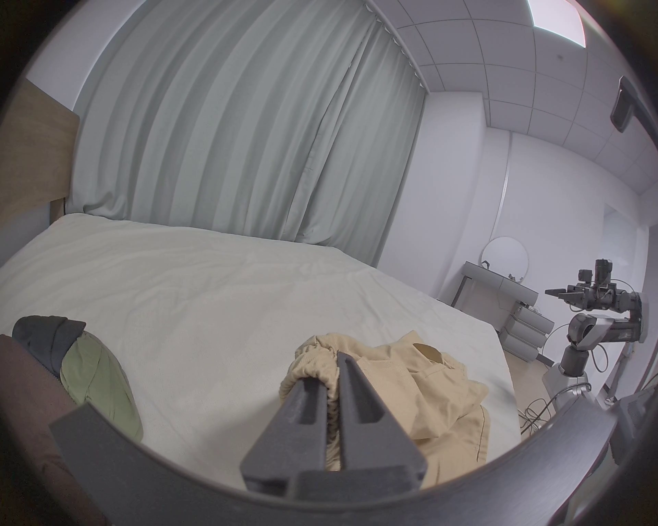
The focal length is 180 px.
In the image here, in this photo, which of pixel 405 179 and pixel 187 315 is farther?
pixel 405 179

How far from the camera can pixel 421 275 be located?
2005 millimetres

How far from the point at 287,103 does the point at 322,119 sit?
0.969 ft

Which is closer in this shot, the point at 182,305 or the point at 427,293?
the point at 182,305

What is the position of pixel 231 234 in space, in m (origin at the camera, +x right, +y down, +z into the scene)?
(-0.596, -0.175, 1.003)

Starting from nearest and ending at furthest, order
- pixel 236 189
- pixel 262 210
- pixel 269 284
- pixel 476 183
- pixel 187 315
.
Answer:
pixel 187 315, pixel 269 284, pixel 236 189, pixel 262 210, pixel 476 183

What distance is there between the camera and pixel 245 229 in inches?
43.11

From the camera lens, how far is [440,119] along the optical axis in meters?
1.69

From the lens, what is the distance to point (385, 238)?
218.7cm

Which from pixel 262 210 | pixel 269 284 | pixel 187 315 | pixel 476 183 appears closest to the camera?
pixel 187 315

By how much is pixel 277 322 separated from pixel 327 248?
47.88 inches

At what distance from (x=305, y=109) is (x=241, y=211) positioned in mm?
831

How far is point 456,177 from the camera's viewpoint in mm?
1706

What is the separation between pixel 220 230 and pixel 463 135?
2.79 metres

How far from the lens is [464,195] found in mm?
1686

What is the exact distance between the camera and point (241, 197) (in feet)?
3.28

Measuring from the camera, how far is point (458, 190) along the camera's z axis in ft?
5.63

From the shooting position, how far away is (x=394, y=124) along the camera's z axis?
1.54m

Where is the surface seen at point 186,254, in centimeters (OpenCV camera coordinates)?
(-49.8, -3.1, 51.7)

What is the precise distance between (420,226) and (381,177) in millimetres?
759

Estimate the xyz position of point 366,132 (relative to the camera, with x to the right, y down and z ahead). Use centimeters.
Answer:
(33.5, -117.4, 135.8)

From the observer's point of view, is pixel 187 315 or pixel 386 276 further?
pixel 386 276

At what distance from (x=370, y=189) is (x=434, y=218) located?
0.88 m
